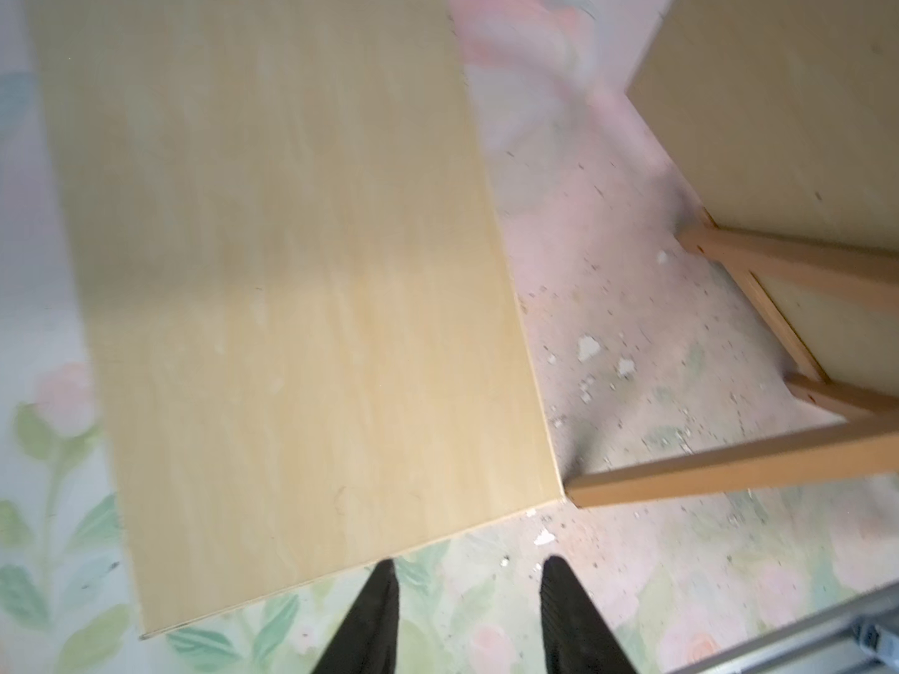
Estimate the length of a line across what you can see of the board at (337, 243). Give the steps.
Real span ≈ 29.7 cm
Opposite edges: (78, 295), (493, 212)
Apparent span = √((493 − 78)² + (295 − 212)²) = 423 px
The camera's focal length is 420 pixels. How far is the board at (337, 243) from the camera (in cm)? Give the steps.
Depth = focal length × real span ÷ apparent span = 420 × 29.7 ÷ 423 = 29.5 cm
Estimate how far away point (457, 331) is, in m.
0.32
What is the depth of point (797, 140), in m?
0.19
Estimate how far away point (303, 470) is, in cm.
29.5
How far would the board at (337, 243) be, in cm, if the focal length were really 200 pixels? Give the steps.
Depth = focal length × real span ÷ apparent span = 200 × 29.7 ÷ 423 = 14.0 cm
